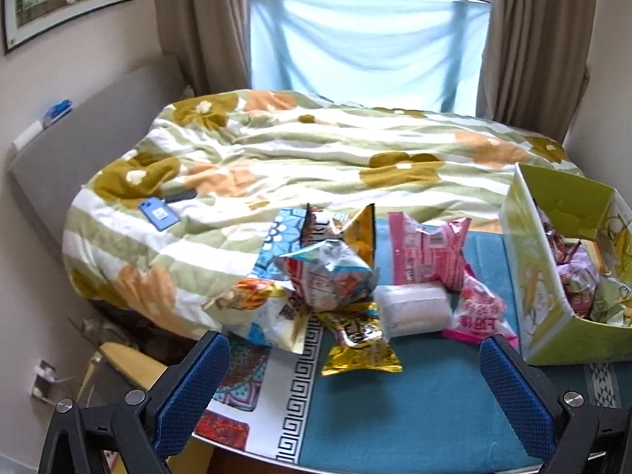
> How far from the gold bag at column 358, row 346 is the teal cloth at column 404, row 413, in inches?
The teal cloth at column 404, row 413 and the gold bag at column 358, row 346 sit about 3.7 inches from each other.
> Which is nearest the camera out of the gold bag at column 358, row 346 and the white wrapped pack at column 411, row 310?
Of the two, the gold bag at column 358, row 346 and the white wrapped pack at column 411, row 310, the one nearest the camera is the gold bag.
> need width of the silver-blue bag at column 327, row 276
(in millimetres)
The physical width of the silver-blue bag at column 327, row 276 comes out to 83 millimetres.
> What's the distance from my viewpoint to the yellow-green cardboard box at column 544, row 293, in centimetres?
The camera sees the yellow-green cardboard box at column 544, row 293 at a depth of 28.3 centimetres.
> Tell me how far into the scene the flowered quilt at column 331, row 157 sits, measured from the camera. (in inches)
The flowered quilt at column 331, row 157 lies at roughly 35.8 inches from the camera.
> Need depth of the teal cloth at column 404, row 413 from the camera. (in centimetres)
The camera sees the teal cloth at column 404, row 413 at a depth of 28.4 centimetres.
